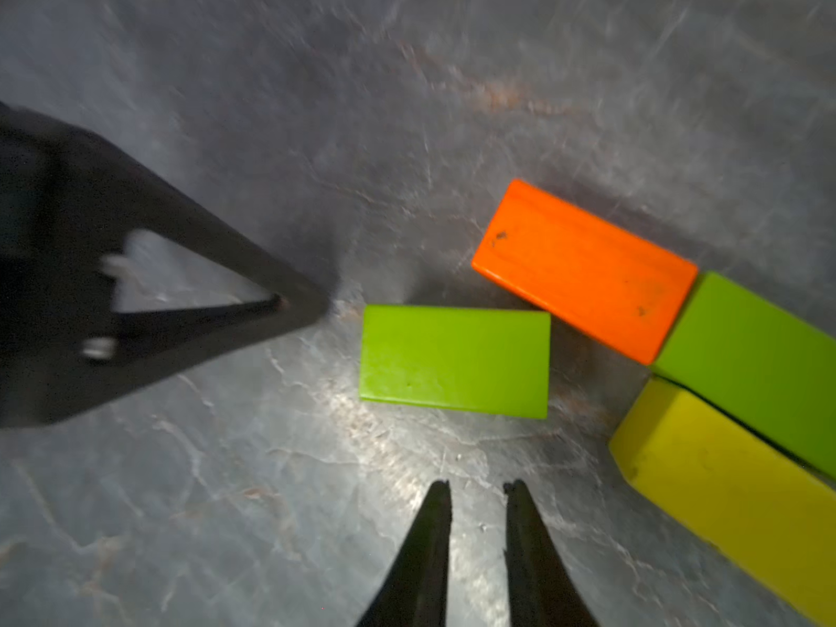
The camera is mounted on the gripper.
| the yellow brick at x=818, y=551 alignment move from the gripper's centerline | Right 3.3 inches, down 0.1 inches. |
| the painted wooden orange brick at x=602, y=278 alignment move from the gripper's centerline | Right 1.4 inches, up 2.0 inches. |
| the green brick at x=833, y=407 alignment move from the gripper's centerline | Right 3.5 inches, up 1.1 inches. |
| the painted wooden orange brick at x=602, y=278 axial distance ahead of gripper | 1.2 inches. |
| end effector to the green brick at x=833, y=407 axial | 0.2 inches. |
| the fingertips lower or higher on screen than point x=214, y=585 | Higher. |
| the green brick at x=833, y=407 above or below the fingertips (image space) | Above. |
